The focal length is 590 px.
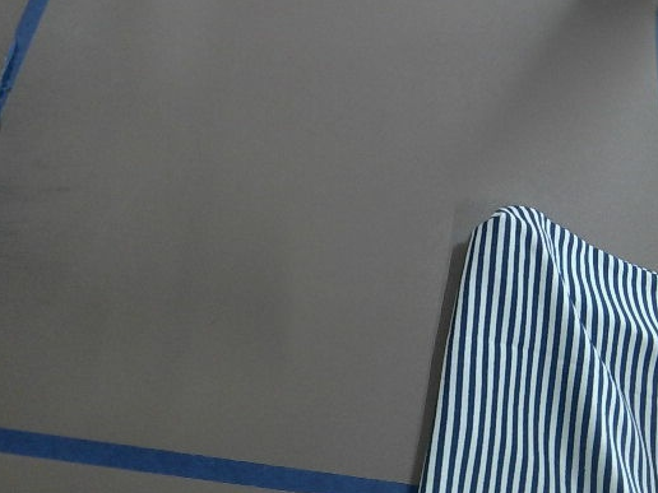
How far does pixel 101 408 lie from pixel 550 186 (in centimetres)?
27.0

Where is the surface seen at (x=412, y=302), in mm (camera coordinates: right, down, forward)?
(44, 30, 312)

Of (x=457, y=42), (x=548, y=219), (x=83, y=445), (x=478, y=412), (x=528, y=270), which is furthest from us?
(x=457, y=42)

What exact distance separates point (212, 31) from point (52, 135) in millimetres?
109

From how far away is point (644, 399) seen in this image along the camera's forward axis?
310 mm

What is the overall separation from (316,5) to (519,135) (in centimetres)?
15.1

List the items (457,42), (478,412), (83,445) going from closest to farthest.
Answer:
(83,445) < (478,412) < (457,42)

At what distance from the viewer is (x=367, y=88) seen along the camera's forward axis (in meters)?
0.354

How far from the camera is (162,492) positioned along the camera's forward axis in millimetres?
263

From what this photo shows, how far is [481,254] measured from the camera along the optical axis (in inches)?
12.63

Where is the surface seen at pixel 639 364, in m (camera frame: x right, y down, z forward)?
(0.168, 0.064, 0.315)

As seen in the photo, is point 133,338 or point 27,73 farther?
point 27,73

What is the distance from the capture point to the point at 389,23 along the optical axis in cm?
37.4

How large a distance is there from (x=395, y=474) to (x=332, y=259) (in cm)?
11.0

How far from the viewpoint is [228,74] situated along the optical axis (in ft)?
1.127

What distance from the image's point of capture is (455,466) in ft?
0.929

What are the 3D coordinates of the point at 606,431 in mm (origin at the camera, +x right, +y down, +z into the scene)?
(140, 93, 294)

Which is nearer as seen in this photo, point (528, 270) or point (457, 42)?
point (528, 270)

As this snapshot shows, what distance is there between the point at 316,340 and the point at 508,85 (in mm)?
206

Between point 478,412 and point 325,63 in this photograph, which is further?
point 325,63

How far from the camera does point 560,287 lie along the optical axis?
1.038 feet

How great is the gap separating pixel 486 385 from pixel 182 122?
8.40 inches

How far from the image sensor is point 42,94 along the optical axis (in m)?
0.322
